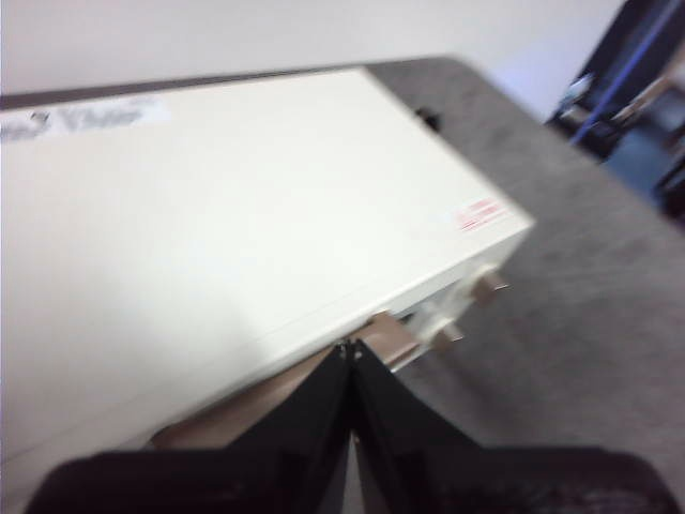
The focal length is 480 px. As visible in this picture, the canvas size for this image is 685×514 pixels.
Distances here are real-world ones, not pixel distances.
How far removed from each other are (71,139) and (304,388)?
0.246 meters

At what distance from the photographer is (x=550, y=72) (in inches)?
53.89

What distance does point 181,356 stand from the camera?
0.687ft

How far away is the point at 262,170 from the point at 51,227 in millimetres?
119

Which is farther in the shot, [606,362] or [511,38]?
[511,38]

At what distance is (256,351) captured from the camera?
0.220 meters

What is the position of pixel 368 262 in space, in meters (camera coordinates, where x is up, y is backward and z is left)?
(-0.003, -0.275, -0.010)

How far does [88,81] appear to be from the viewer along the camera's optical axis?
0.602m

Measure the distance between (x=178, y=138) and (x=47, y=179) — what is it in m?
0.077

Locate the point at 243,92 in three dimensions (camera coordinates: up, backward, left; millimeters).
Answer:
(120, -353, 78)

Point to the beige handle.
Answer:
[269,402]

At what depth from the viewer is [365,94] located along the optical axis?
39.9 cm

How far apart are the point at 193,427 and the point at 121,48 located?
55.5cm

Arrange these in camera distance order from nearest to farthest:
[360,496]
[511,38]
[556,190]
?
[360,496], [556,190], [511,38]

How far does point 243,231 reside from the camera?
265 mm

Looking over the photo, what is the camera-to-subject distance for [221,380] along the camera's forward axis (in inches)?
8.18

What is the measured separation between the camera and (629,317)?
0.630 m

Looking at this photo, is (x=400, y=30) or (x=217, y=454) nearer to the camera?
(x=217, y=454)
